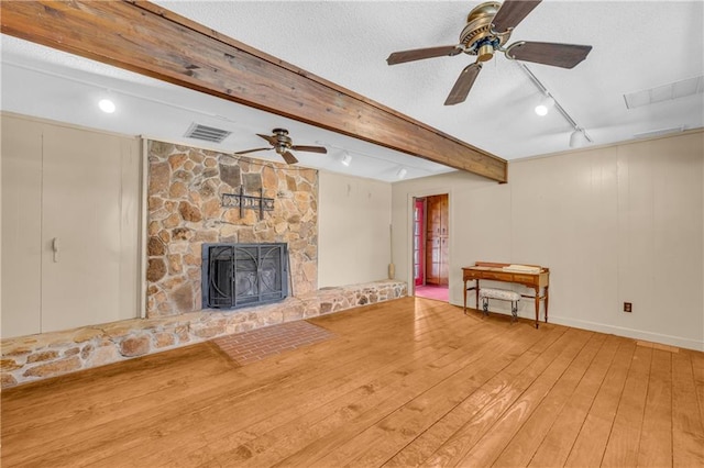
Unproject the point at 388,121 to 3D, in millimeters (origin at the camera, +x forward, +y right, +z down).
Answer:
(2721, 337, -1030)

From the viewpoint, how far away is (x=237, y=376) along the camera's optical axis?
2.62m

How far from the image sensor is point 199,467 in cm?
161

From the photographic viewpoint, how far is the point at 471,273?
448 cm

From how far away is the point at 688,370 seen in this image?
2.70 metres

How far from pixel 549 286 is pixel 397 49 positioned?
3.86 m

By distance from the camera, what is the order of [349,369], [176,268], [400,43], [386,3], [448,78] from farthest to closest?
[176,268] → [349,369] → [448,78] → [400,43] → [386,3]

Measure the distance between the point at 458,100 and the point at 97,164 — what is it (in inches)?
145

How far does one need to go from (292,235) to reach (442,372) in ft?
9.66

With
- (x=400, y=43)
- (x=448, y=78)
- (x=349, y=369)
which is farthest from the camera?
(x=349, y=369)

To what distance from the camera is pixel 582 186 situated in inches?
153

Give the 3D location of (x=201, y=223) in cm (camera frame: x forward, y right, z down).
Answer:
(382, -192, -13)

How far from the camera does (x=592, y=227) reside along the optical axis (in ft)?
12.5

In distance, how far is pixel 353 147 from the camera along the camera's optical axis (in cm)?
381

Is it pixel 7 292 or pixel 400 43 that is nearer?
pixel 400 43

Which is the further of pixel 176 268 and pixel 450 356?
pixel 176 268

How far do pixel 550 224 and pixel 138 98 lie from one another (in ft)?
16.2

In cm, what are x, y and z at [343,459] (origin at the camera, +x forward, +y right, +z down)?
(166, -5, 126)

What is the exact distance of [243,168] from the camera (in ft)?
13.7

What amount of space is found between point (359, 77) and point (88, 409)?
311cm

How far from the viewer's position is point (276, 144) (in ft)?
10.5

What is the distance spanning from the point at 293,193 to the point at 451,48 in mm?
3496

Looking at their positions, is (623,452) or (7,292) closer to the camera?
(623,452)
